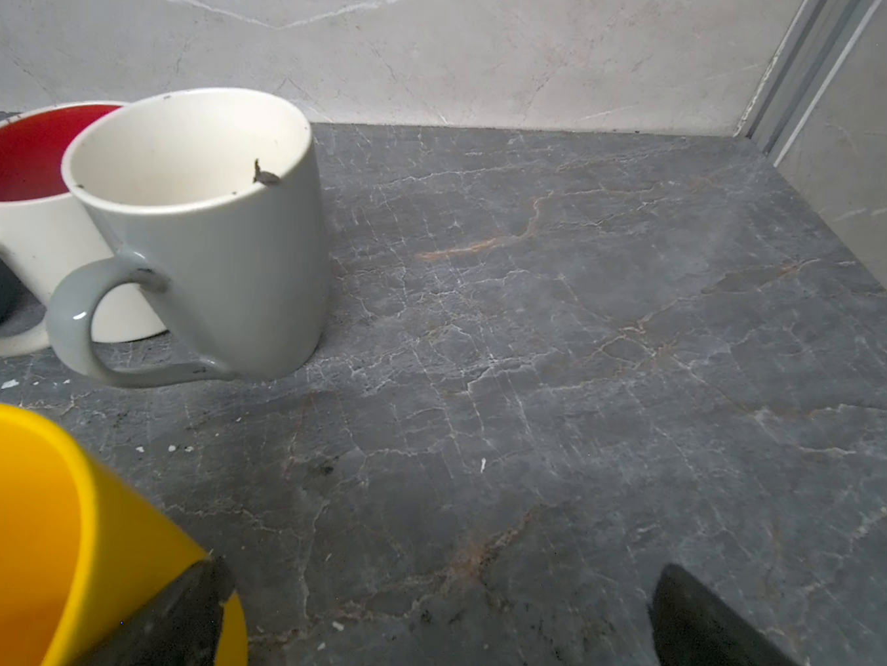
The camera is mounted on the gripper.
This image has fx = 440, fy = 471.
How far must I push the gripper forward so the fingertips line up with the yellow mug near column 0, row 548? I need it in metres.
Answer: 0.018
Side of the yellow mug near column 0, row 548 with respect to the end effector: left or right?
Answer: left
